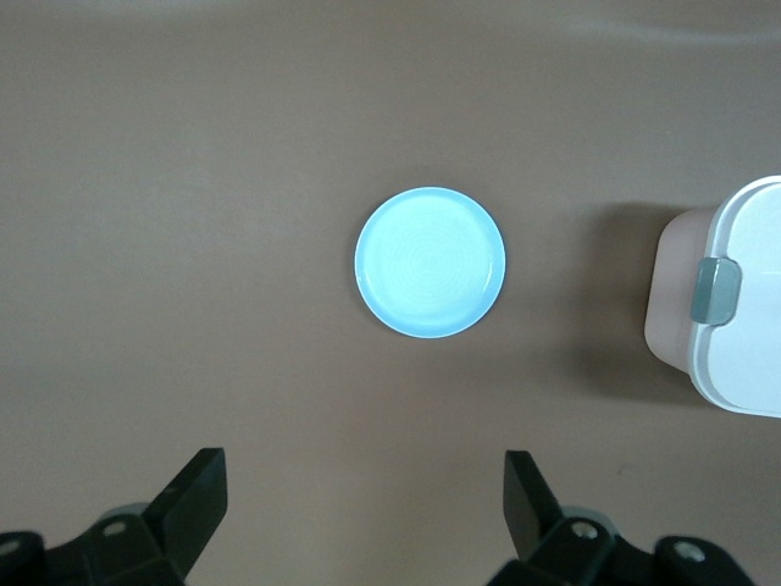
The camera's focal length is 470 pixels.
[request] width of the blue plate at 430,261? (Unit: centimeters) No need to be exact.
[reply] ~19 cm.
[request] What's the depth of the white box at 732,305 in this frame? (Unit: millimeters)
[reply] ~457 mm.
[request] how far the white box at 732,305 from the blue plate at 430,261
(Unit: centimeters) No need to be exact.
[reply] ~32 cm.
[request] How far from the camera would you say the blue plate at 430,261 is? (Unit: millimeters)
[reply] ~595 mm.
